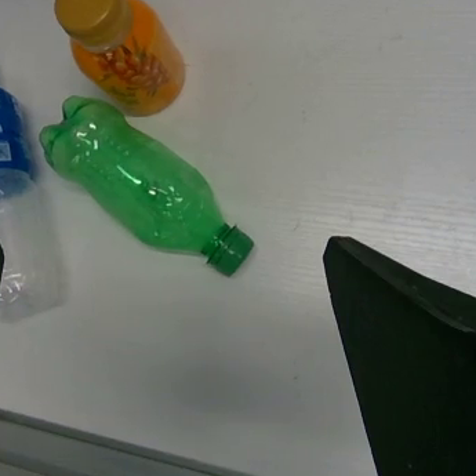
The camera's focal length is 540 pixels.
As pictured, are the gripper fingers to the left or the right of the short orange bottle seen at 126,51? Right.
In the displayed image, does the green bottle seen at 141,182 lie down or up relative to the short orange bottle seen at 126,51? Down.
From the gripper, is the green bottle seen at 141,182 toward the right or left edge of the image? Left.
